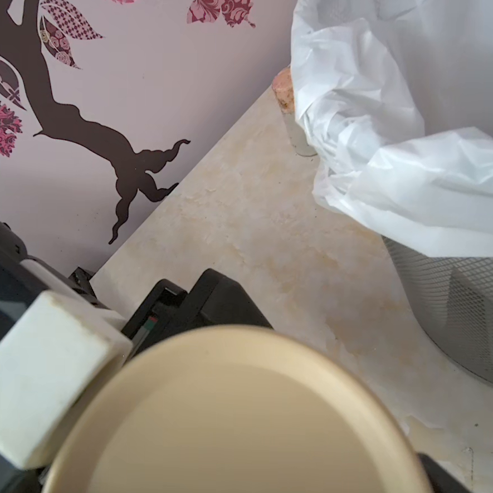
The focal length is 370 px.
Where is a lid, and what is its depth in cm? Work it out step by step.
Position in the image: (239, 490)
Endpoints: (50, 470), (421, 470)
Apparent size = 421 - 50 = 371 px
True size ≈ 7.3 cm
Depth = focal length * true size / apparent size = 370 * 7.3 / 371 = 7.3 cm
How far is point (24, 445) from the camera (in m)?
0.08
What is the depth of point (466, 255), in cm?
15.3
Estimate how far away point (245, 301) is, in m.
0.17
